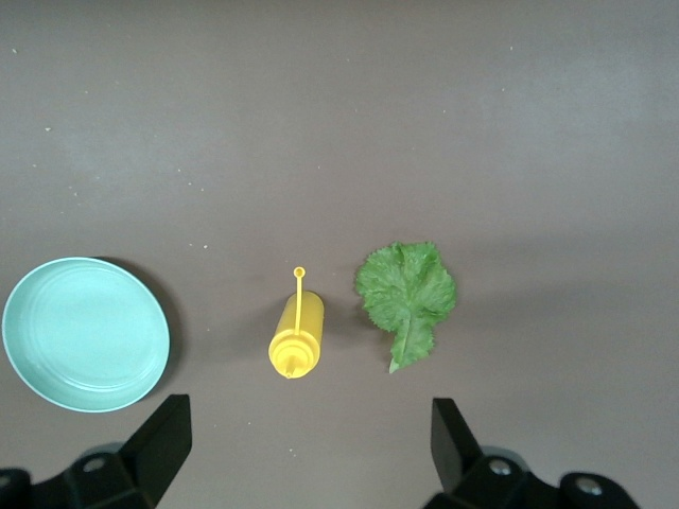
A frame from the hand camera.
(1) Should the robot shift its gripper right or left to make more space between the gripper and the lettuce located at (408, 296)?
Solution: Left.
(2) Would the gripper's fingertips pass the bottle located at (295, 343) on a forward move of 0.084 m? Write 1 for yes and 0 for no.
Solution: 0
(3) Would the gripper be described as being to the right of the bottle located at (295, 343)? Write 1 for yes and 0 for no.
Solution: 1
